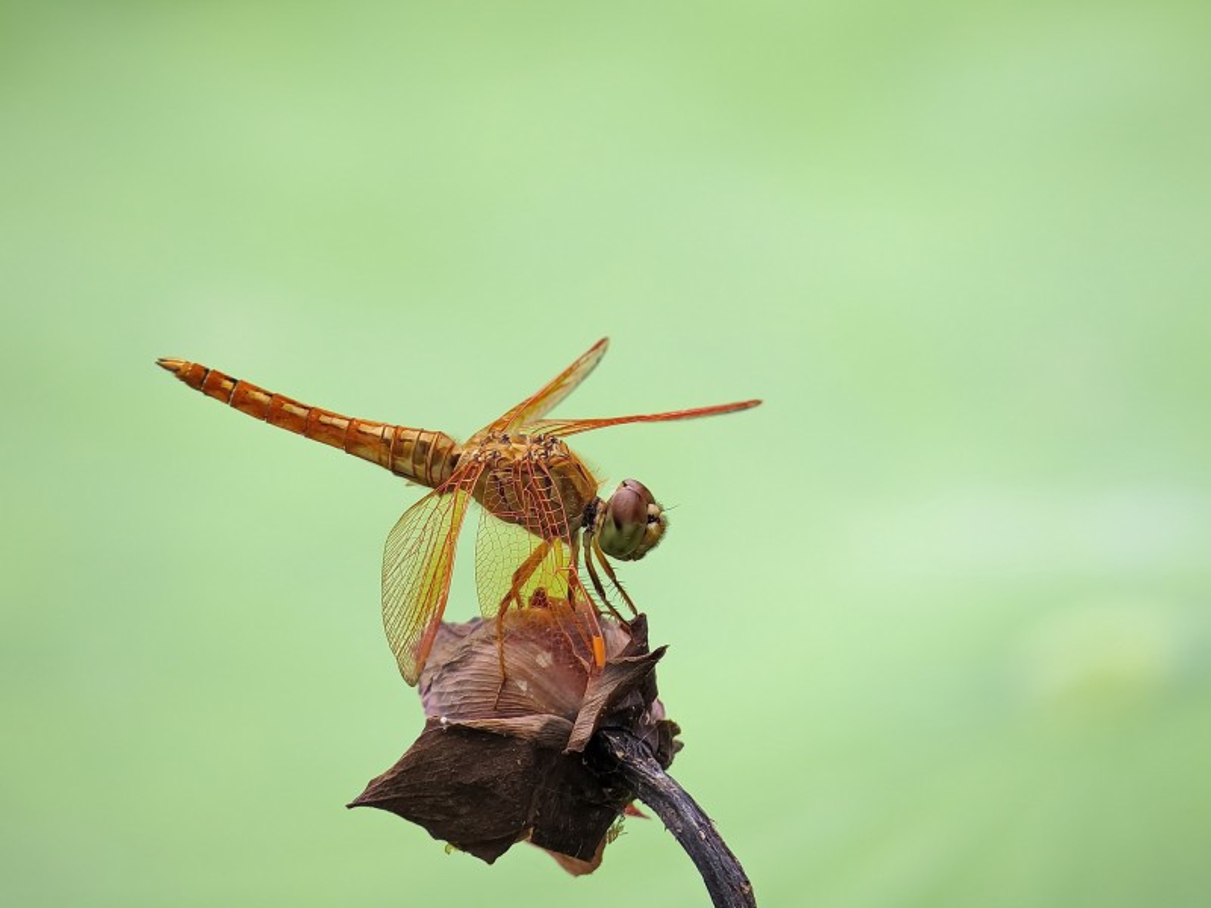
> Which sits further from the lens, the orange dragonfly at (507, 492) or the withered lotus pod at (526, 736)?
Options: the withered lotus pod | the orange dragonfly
the orange dragonfly
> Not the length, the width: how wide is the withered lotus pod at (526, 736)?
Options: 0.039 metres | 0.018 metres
0.018 metres
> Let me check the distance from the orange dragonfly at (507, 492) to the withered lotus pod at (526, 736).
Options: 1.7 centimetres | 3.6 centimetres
3.6 centimetres
